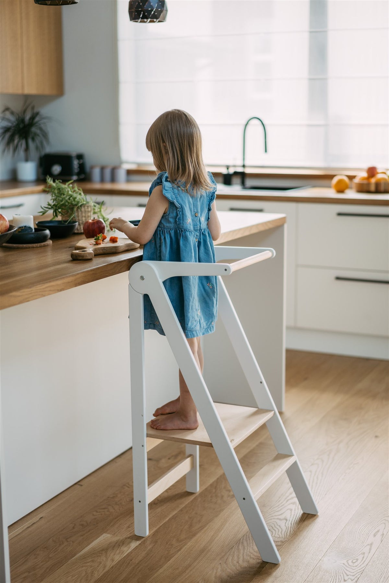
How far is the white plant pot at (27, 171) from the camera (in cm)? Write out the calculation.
Endpoints: (26, 161), (26, 182)
Physical span ≈ 14.8 cm
Apparent span = 182 − 161 = 21 px
Focal length ≈ 660 px
Distance = focal length × physical span ÷ apparent span = 660 × 14.8 ÷ 21 = 465.1 cm
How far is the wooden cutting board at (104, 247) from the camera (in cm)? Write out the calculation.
Endpoints: (74, 247), (139, 245)
Physical span ≈ 19.0 cm
Apparent span = √((139 − 74)² + (247 − 245)²) = 65 px
Distance = focal length × physical span ÷ apparent span = 660 × 19.0 ÷ 65 = 192.9 cm
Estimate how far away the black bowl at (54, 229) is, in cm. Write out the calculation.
Endpoints: (36, 225), (77, 225)
Physical span ≈ 13.6 cm
Apparent span = 77 − 36 = 41 px
Distance = focal length × physical span ÷ apparent span = 660 × 13.6 ÷ 41 = 218.9 cm
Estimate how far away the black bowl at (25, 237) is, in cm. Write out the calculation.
Endpoints: (6, 242), (49, 237)
Physical span ≈ 13.3 cm
Apparent span = √((49 − 6)² + (242 − 237)²) = 43 px
Distance = focal length × physical span ÷ apparent span = 660 × 13.3 ÷ 43 = 204.1 cm
